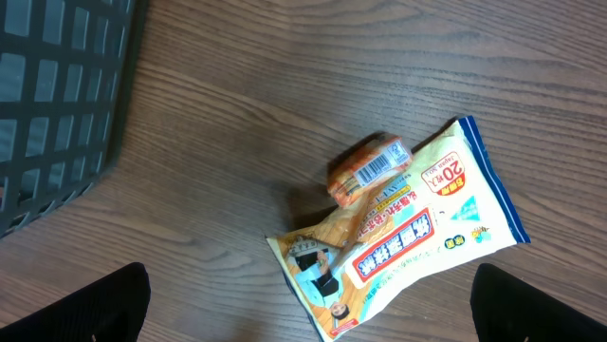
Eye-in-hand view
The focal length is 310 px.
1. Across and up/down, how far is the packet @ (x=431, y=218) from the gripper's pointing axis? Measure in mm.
right 116 millimetres; down 91 millimetres
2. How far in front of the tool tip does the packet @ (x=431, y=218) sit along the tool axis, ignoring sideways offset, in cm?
16.4 centimetres
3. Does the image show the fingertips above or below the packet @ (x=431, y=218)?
below
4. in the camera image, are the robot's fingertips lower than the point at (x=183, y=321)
no
